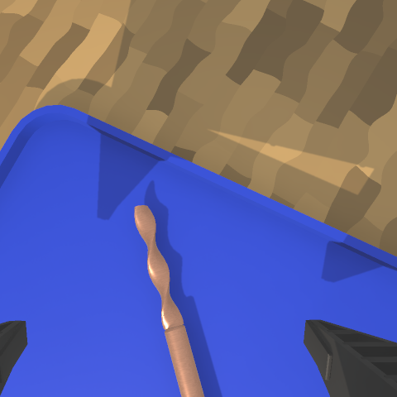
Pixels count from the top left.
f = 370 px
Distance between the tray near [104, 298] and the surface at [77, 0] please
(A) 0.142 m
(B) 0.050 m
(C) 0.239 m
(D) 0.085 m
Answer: (A) 0.142 m
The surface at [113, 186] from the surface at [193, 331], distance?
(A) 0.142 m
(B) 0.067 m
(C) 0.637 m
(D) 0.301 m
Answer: (B) 0.067 m
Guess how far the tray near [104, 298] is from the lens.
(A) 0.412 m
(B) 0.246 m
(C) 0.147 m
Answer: (C) 0.147 m
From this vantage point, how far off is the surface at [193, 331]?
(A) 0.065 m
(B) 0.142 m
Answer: (B) 0.142 m
